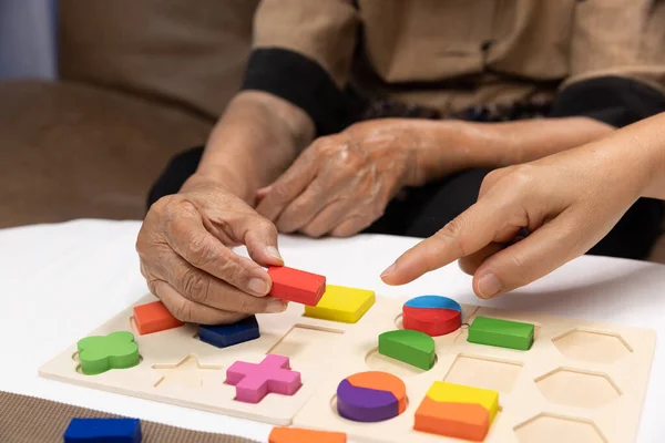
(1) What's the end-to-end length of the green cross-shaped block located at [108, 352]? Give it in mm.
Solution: 35 millimeters
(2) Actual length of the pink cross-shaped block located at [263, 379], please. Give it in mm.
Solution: 41 millimeters
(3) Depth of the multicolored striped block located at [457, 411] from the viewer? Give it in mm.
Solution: 623 millimeters
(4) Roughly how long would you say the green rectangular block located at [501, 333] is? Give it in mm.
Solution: 38 millimeters
